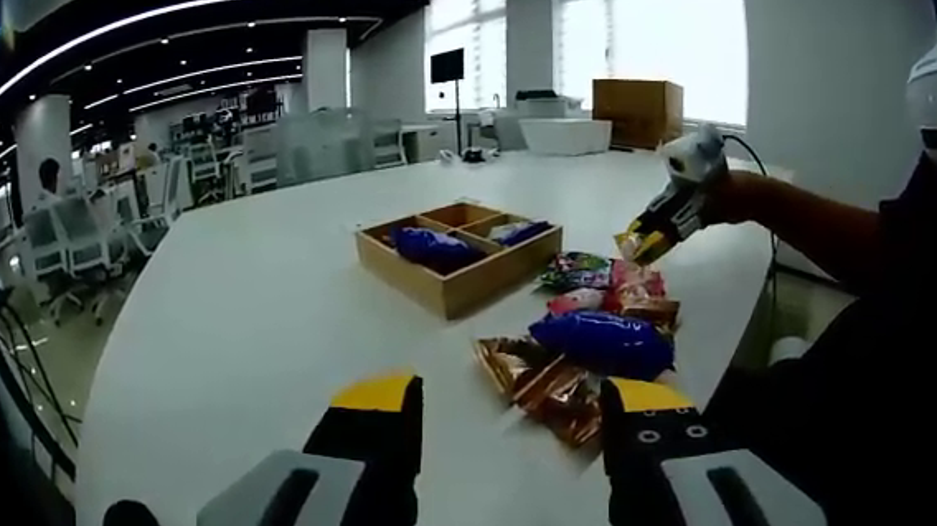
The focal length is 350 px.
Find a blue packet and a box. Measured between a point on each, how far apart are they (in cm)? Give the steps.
Blue packet: pixel (609, 345), depth ≈ 24.3 cm
Box: pixel (466, 289), depth ≈ 34.6 cm
Gap in the image plane ≈ 12.2 cm
Depth gap = 34.6 - 24.3 = 10.3 cm
Total distance = √(gap in the image plane² + depth gap²) = √(12.2² + 10.3²) = 16.0 cm
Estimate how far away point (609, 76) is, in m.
2.603
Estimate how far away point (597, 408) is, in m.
0.204
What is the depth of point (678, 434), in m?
0.068
